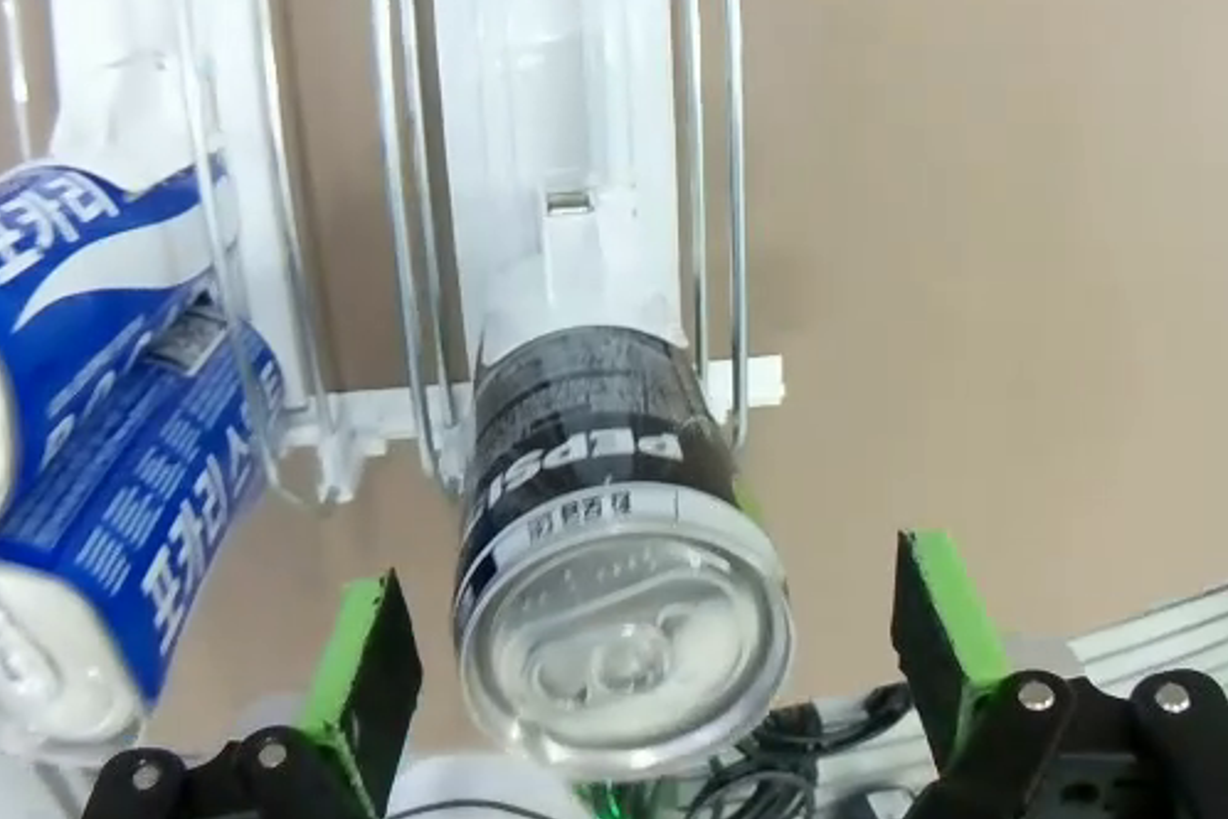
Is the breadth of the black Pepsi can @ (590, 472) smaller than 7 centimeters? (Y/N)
Y

